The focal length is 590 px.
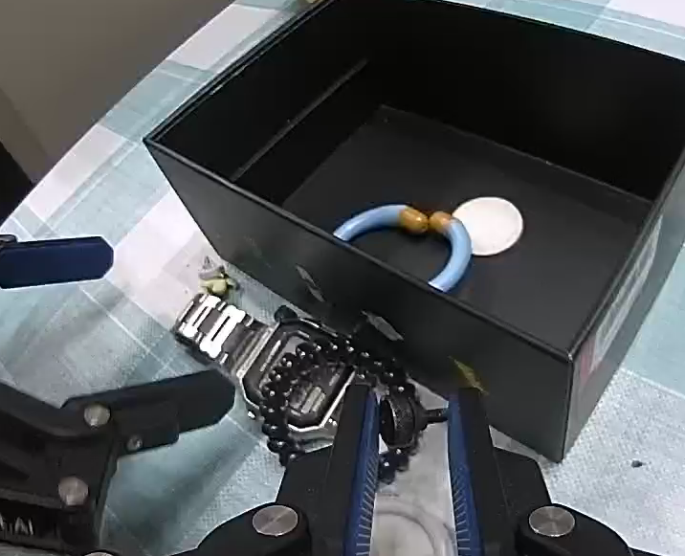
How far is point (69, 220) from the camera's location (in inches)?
12.63

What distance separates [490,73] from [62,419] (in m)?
0.199

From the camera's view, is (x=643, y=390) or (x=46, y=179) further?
(x=46, y=179)

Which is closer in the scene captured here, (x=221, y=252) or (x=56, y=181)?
(x=221, y=252)

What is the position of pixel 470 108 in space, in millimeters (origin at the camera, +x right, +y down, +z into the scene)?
(56, -76, 251)

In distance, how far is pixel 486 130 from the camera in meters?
0.254

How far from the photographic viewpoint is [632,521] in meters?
0.153

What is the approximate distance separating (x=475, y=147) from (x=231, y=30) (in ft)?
0.781

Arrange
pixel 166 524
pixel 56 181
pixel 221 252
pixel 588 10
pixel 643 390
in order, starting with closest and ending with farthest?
1. pixel 643 390
2. pixel 166 524
3. pixel 221 252
4. pixel 588 10
5. pixel 56 181

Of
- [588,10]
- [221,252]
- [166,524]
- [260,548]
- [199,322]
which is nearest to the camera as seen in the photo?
[260,548]

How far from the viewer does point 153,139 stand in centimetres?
21.1

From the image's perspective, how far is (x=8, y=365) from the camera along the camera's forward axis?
0.267m

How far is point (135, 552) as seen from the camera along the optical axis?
193 mm

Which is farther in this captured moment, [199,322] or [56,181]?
[56,181]

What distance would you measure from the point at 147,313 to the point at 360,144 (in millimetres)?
129

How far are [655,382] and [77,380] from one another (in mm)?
238

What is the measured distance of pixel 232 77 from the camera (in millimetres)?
224

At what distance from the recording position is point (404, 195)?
0.255m

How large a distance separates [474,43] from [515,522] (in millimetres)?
194

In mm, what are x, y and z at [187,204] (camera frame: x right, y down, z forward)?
(-64, -29, 234)

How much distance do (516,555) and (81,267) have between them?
8.75 inches

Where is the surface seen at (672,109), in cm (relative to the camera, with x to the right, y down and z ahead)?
(11.2, -5.8, 17.4)

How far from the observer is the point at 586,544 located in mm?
68
